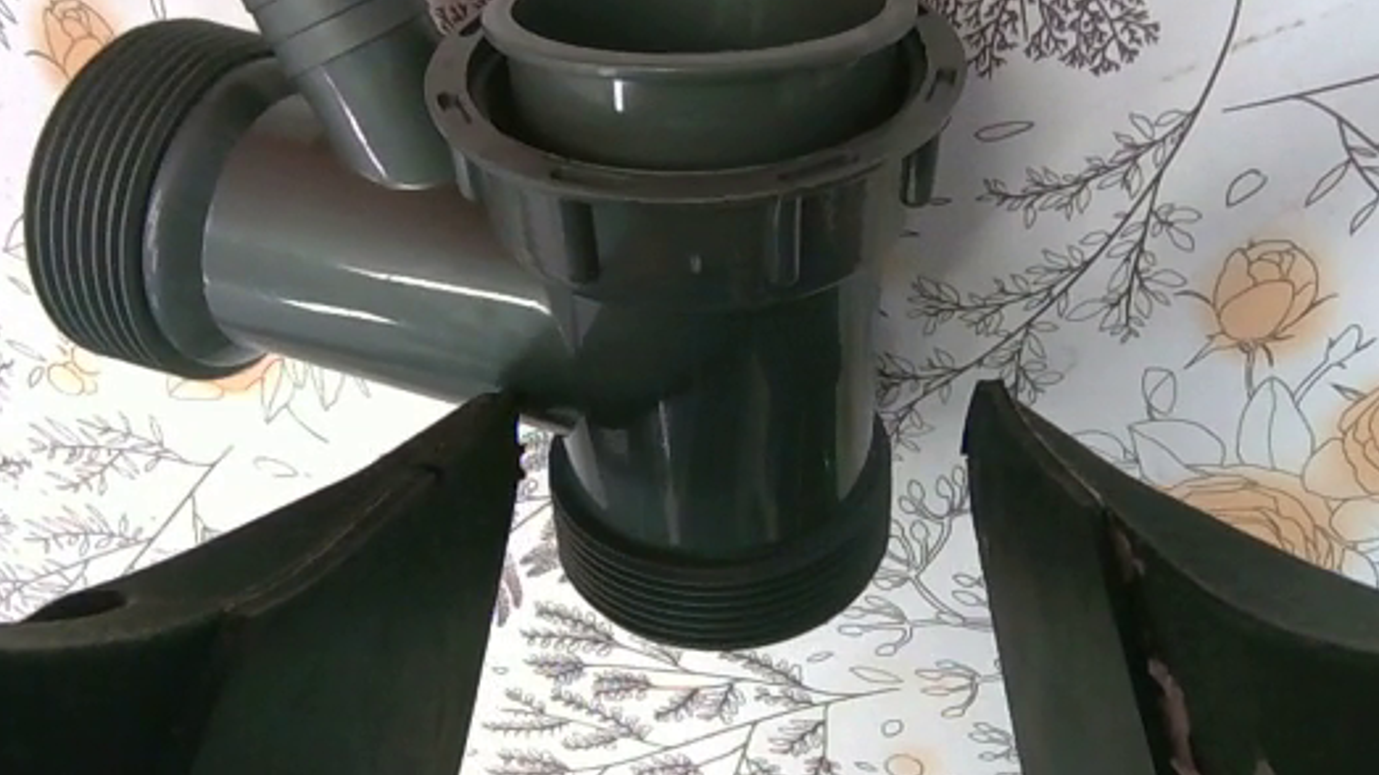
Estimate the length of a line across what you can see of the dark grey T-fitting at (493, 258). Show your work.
Physical size ~ 12.1 cm
Endpoints: (31, 180), (873, 322)
Size in pixels = sqrt((873 - 31)**2 + (322 - 180)**2) = 854 px
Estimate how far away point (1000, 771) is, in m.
0.24
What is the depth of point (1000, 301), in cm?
18.3
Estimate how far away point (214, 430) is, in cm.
24.1
